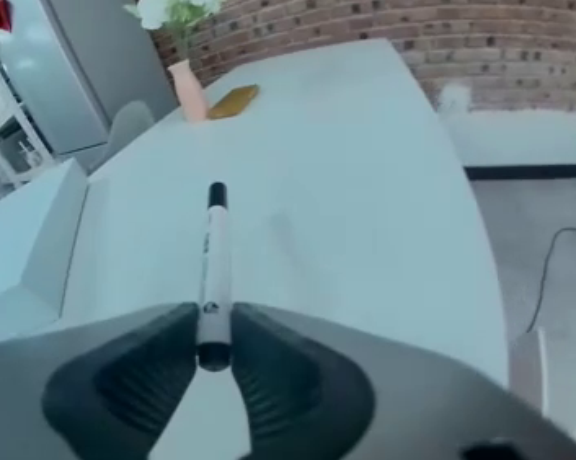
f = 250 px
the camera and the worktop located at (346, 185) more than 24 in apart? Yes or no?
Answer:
no
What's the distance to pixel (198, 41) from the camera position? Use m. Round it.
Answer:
Its depth is about 0.93 m.
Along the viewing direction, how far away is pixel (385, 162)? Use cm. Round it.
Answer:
It's about 26 cm away.
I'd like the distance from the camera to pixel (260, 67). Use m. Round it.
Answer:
The depth is 0.77 m.
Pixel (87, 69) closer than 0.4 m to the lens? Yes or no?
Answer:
no
